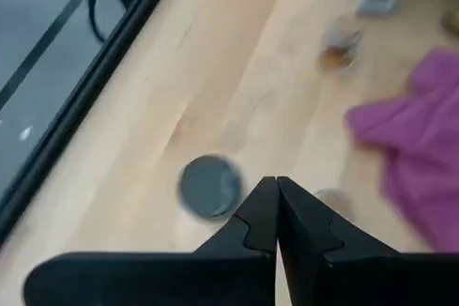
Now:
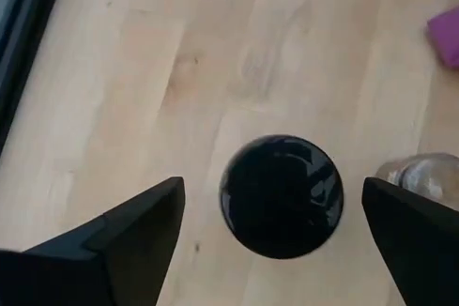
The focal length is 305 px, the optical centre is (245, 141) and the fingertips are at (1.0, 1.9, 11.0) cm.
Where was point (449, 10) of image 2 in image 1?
[360, 105]
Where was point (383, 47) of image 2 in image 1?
[317, 124]
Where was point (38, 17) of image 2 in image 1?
[98, 85]
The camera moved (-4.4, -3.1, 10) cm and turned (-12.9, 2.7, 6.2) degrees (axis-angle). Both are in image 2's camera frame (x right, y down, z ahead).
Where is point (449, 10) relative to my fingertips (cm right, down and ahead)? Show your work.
Match in image 1: (360, 105)
Lens distortion: small
Corrected for the turn = (360, 105) rotated by (12.9, -2.7, -6.2) degrees = (341, 21)
Parallax in x = 341 - 449 = -108 px
Pixels from centre = 341 - 245 = 96 px
Depth = (focal length · move right - pixels from centre · move ahead) / parallax = (305 · (-4.4) - 96 · 10) / (-108) = (-1342 - 960) / (-108) = -2302 / (-108) = 21.3 cm
Right of the camera ≈ 14.4 cm
Down from the camera ≈ -9.3 cm
From the fingertips = (right, down, depth) - fingertips = (14.4, -9.3, 21.3) - (1.0, 1.9, 11.0) = (13.4, -11.2, 10.3) cm
Would closing now pinch that exact spot? no
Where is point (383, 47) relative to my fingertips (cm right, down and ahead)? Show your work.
Match in image 1: (317, 124)
Lens distortion: small
Corrected for the turn = (317, 124) rotated by (12.9, -2.7, -6.2) degrees = (299, 46)
Parallax in x = 299 - 383 = -84 px
Pixels from centre = 299 - 245 = 54 px
Depth = (focal length · move right - pixels from centre · move ahead) / parallax = (305 · (-4.4) - 54 · 10) / (-84) = (-1342 - 540) / (-84) = -1882 / (-84) = 22.4 cm
Right of the camera = (x - centre x) · depth / focal length = (383 - 245) · 22.4 / 305 = 10.1 cm
Down from the camera = (y - centre y) · depth / focal length = (47 - 141) · 22.4 / 305 = -6.9 cm
From the fingertips = (right, down, depth) - fingertips = (10.1, -6.9, 22.4) - (1.0, 1.9, 11.0) = (9.1, -8.8, 11.4) cm
Would closing now pinch that exact spot? no
